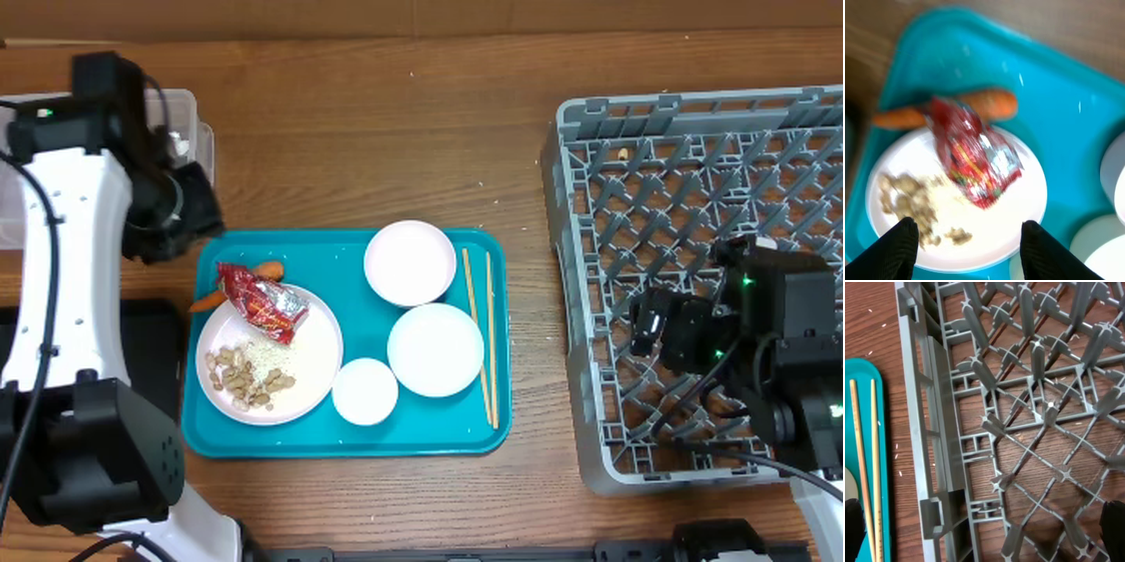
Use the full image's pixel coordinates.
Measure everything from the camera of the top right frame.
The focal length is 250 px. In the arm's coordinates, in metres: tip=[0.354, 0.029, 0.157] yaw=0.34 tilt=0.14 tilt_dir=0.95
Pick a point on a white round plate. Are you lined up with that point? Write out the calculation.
White round plate: pixel (1030, 198)
Spot straight below the gripper: (954, 136)
Gap right in the image ≈ 0.085 m
Gap up in the image ≈ -0.095 m
Image right, in the arm's axes = (cos(yaw), sin(yaw)) = (cos(0.34), sin(0.34)) = (0.943, 0.333)
Image up, in the arm's axes = (-sin(yaw), cos(yaw)) = (-0.333, 0.943)
Move = gap right * image right + gap up * image up = 0.085 * (0.943, 0.333) + (-0.095) * (-0.333, 0.943) = (0.112, -0.061) m
Goal = tip + move = (0.354, 0.029) + (0.112, -0.061) = (0.466, -0.032) m
Length of the move = sqrt(0.112^2 + (-0.061)^2) = 0.128 m
Lined up (within 0.02 m)? 0.128 >= 0.02, so no
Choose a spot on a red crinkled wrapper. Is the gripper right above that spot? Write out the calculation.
Red crinkled wrapper: pixel (973, 151)
Spot straight below the gripper: (954, 136)
Gap right in the image ≈ 0.016 m
Gap up in the image ≈ -0.013 m
Image right, in the arm's axes = (cos(yaw), sin(yaw)) = (cos(0.34), sin(0.34)) = (0.943, 0.333)
Image up, in the arm's axes = (-sin(yaw), cos(yaw)) = (-0.333, 0.943)
Move = gap right * image right + gap up * image up = 0.016 * (0.943, 0.333) + (-0.013) * (-0.333, 0.943) = (0.019, -0.007) m
Goal = tip + move = (0.354, 0.029) + (0.019, -0.007) = (0.373, 0.022) m
Length of the move = sqrt(0.019^2 + (-0.007)^2) = 0.02025 m
Lined up (within 0.02 m)? 0.02025 >= 0.02, so no
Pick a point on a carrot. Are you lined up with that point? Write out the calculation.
Carrot: pixel (992, 100)
Spot straight below the gripper: (954, 136)
Gap right in the image ≈ 0.035 m
Gap up in the image ≈ 0.018 m
Image right, in the arm's axes = (cos(yaw), sin(yaw)) = (cos(0.34), sin(0.34)) = (0.943, 0.333)
Image up, in the arm's axes = (-sin(yaw), cos(yaw)) = (-0.333, 0.943)
Move = gap right * image right + gap up * image up = 0.035 * (0.943, 0.333) + 0.018 * (-0.333, 0.943) = (0.027, 0.029) m
Goal = tip + move = (0.354, 0.029) + (0.027, 0.029) = (0.381, 0.058) m
Length of the move = sqrt(0.027^2 + 0.029^2) = 0.040 m
Lined up (within 0.02 m)? 0.040 >= 0.02, so no
